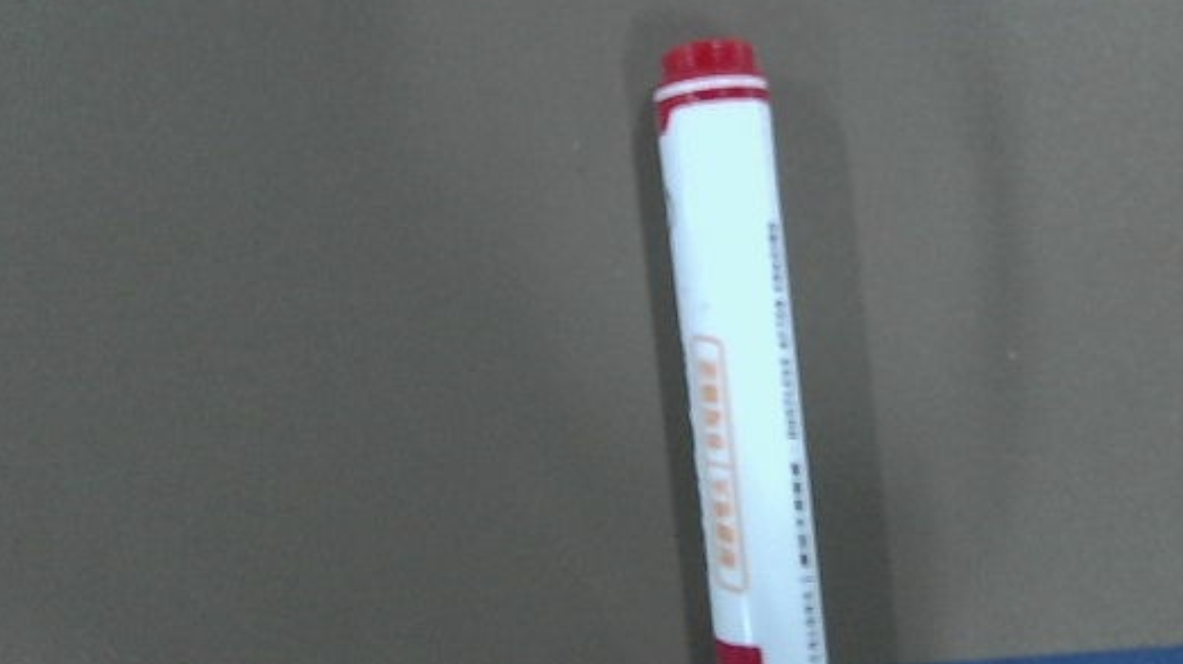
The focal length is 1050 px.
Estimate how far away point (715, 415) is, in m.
0.137
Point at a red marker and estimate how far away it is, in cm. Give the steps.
Pixel: (751, 501)
Endpoints: (693, 449), (803, 437)
Size in the image = sqrt((803 - 693)^2 + (449 - 437)^2) = 111 px
Actual size ≈ 1.5 cm
Distance from the camera = focal length * actual size / size in the image = 1050 * 1.5 / 111 = 14.2 cm
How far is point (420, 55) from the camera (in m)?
0.151
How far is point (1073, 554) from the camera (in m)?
0.151
